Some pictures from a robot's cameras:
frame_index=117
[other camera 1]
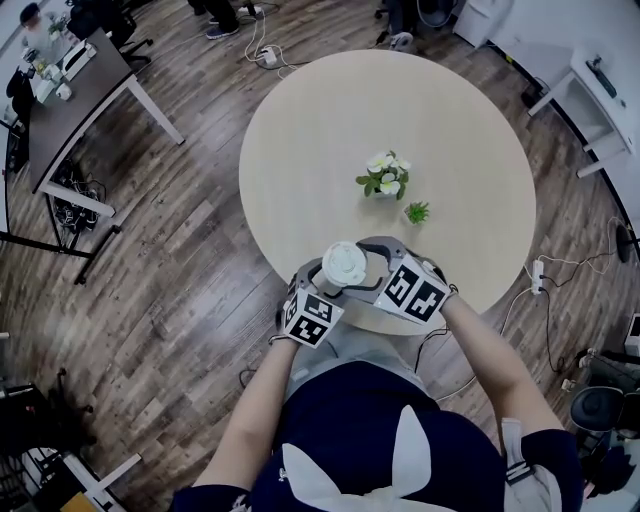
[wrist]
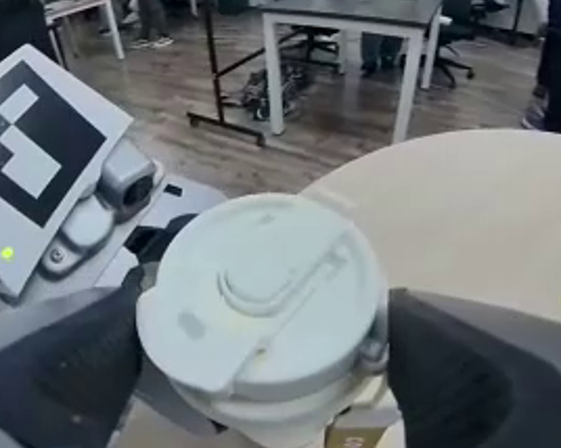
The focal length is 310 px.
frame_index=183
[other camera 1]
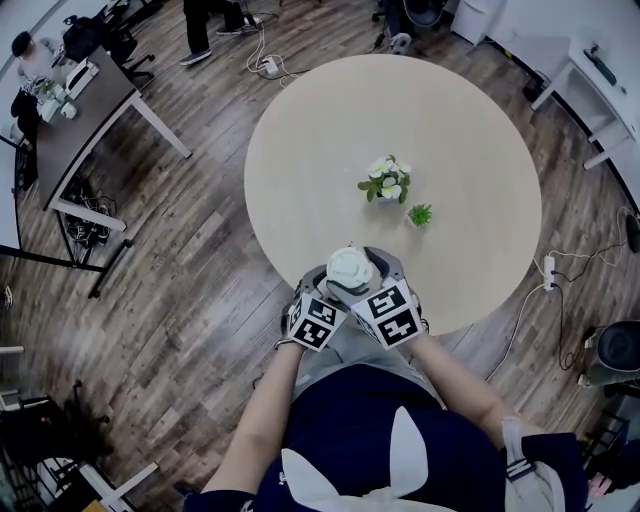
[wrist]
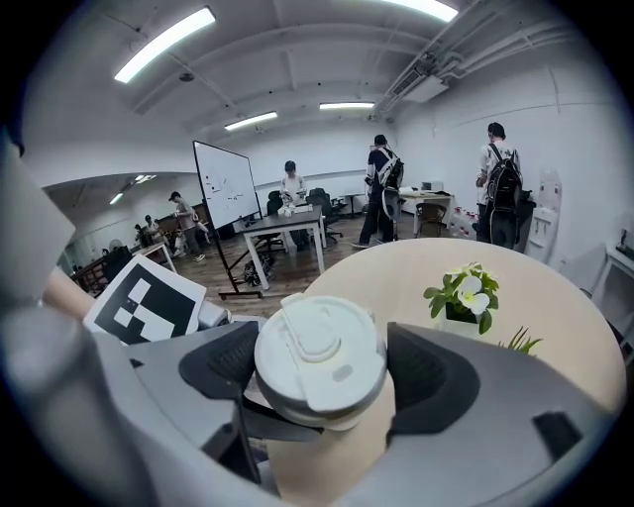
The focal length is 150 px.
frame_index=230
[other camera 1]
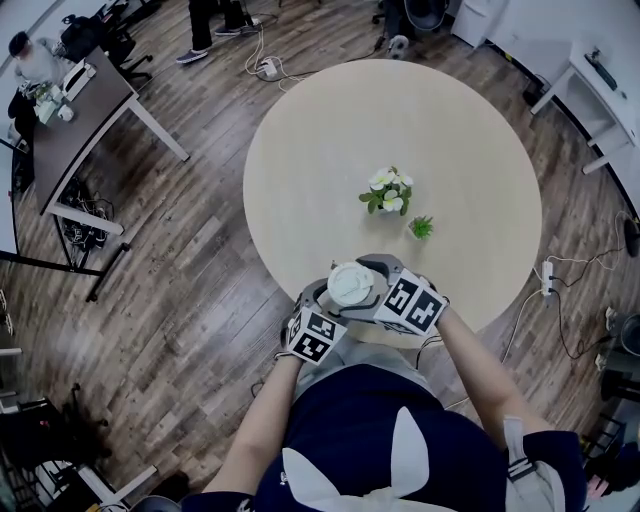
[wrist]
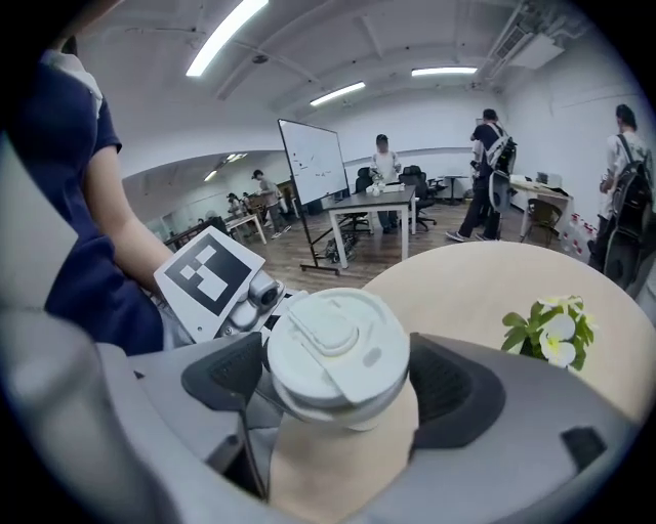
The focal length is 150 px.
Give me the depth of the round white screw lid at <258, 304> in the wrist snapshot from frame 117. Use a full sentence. The distance from the camera to the round white screw lid at <258, 304> in the wrist snapshot from frame 117 is 9.3 centimetres.
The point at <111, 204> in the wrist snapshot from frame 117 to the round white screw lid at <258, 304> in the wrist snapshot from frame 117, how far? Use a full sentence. The point at <111, 204> in the wrist snapshot from frame 117 and the round white screw lid at <258, 304> in the wrist snapshot from frame 117 sit about 8.6 centimetres from each other.
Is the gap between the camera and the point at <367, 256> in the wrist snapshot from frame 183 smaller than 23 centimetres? No.
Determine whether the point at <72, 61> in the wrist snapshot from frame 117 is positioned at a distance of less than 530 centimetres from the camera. Yes.
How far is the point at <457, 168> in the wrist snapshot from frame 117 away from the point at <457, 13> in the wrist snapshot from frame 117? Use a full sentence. The 3D distance between the point at <457, 168> in the wrist snapshot from frame 117 and the point at <457, 13> in the wrist snapshot from frame 117 comes to 245.0 centimetres.
